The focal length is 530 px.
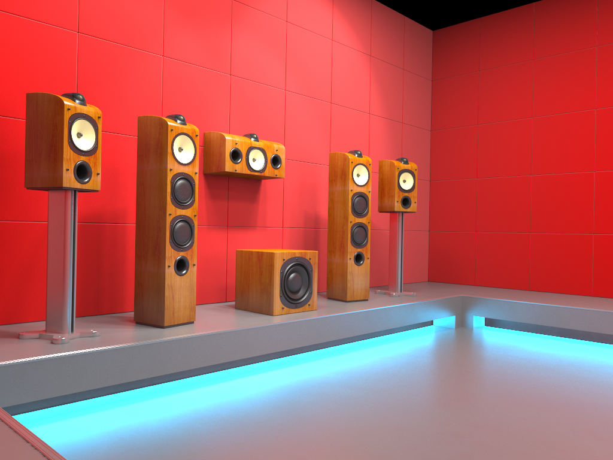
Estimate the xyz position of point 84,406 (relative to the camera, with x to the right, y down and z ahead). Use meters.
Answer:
(-0.90, 0.72, 2.16)

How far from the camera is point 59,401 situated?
2.17 meters

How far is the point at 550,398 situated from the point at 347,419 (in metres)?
0.99

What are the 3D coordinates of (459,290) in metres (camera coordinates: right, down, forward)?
(1.31, 0.51, 4.54)

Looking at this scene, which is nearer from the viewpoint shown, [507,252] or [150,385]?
[150,385]

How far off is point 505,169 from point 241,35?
2.63m

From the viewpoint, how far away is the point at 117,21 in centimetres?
294

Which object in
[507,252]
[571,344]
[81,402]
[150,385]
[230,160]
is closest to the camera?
[81,402]

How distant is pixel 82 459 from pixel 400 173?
2954mm

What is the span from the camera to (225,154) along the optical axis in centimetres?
320

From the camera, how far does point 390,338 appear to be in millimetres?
3659

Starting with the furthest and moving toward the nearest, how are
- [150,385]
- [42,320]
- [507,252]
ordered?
[507,252]
[42,320]
[150,385]

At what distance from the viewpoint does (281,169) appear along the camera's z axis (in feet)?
11.6

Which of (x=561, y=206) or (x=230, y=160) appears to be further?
(x=561, y=206)

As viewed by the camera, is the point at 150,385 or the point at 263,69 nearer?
the point at 150,385

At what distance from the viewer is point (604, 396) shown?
243 cm

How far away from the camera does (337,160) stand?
146 inches

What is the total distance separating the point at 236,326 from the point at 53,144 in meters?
1.17

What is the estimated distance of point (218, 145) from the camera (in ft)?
10.7

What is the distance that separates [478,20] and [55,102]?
161 inches

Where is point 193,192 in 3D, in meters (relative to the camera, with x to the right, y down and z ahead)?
(-0.57, -0.19, 2.68)

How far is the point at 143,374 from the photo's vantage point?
222 centimetres

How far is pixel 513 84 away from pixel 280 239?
2.59 m
